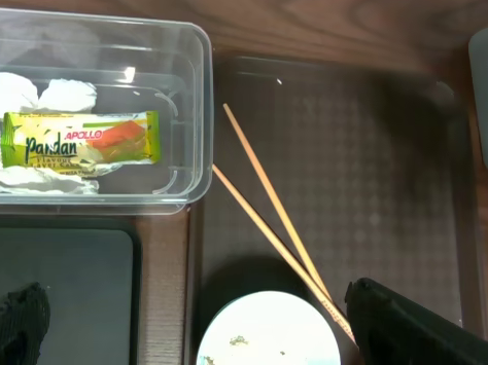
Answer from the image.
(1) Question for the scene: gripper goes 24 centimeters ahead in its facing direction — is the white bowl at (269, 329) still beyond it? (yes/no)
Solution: No.
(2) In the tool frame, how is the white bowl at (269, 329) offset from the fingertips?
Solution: You'd move 68 millimeters to the right, 184 millimeters down and 142 millimeters forward.
